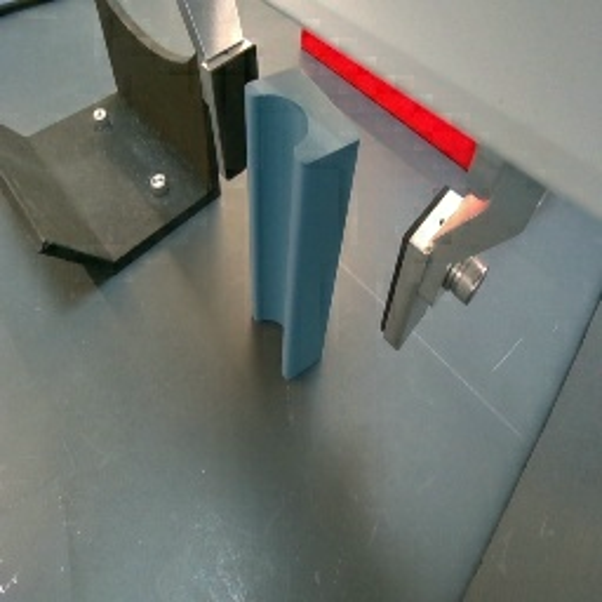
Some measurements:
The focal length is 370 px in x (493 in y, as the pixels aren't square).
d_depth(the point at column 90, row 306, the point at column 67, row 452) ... 37 millimeters
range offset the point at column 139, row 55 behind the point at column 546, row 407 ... 45 millimeters
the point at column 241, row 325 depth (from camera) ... 200 millimeters
